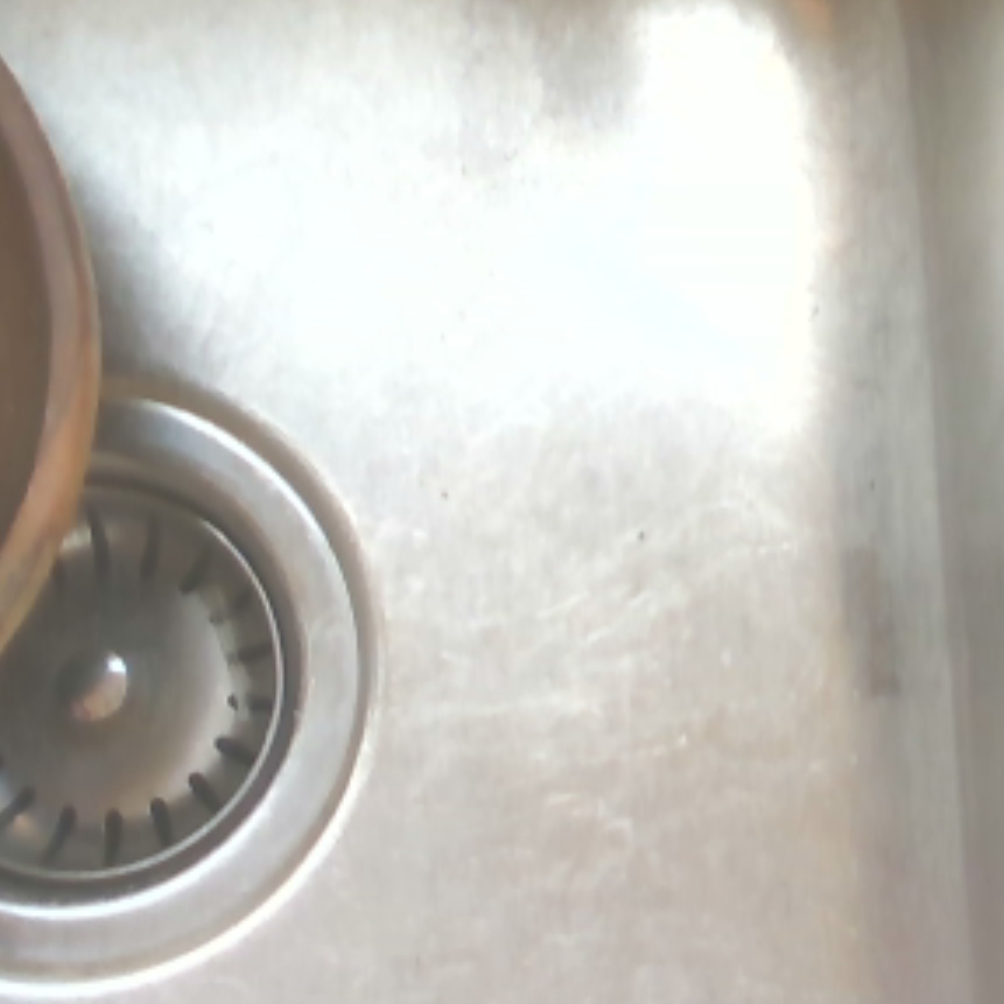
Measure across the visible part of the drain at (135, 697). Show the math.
Actual size ≈ 7.4 cm
Edge pixels: (15, 870), (237, 552)
Size in pixels = sqrt((237 - 15)^2 + (870 - 552)^2) = 388 px
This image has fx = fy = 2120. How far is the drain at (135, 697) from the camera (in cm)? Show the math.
Distance from the camera = focal length * actual size / size in pixels = 2120 * 7.4 / 388 = 40.4 cm
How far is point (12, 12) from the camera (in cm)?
41.2
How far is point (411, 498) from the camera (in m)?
0.408
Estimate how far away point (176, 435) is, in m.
0.407
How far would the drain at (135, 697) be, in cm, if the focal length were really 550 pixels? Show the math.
Distance from the camera = focal length * actual size / size in pixels = 550 * 7.4 / 388 = 10.5 cm
